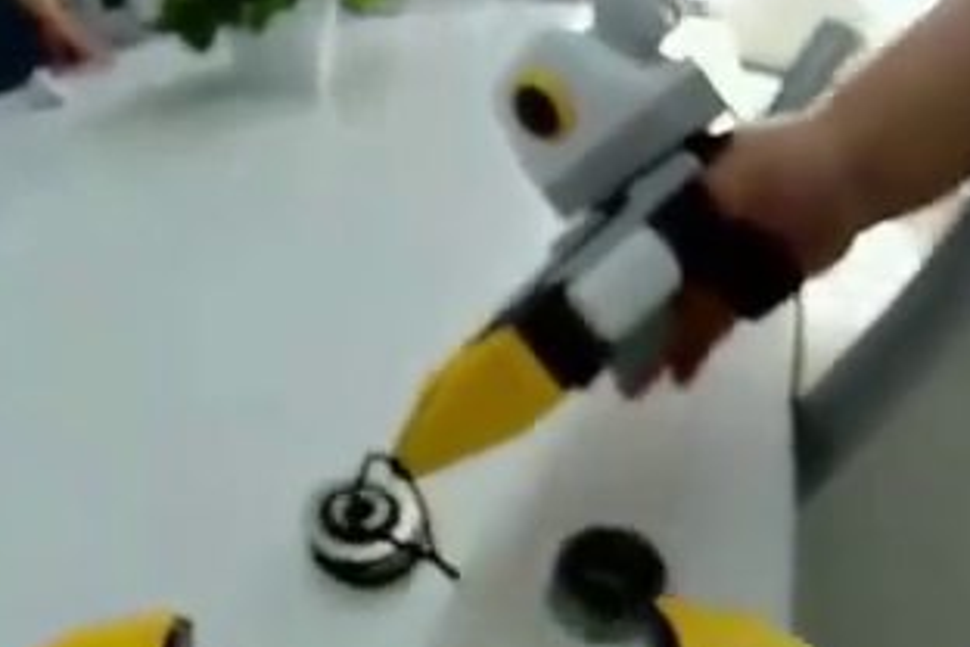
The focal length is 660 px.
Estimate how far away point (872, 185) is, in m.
0.210
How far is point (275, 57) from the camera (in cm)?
80.6
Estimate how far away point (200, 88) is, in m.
0.869
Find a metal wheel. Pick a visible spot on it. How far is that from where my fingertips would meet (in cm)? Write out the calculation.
Where the fingertips would meet: pixel (426, 621), depth ≈ 11.6 cm
Metal wheel: pixel (371, 533), depth ≈ 22.5 cm
Ahead = object depth − fingertip depth = 22.5 − 11.6 = 10.9 cm
Right of the fingertips ≈ -1.6 cm
Down from the fingertips ≈ 2.0 cm
Straight-line distance = √(ahead² + right² + down²) = √(10.9² + (-1.6)² + 2.0²) = 11.2 cm
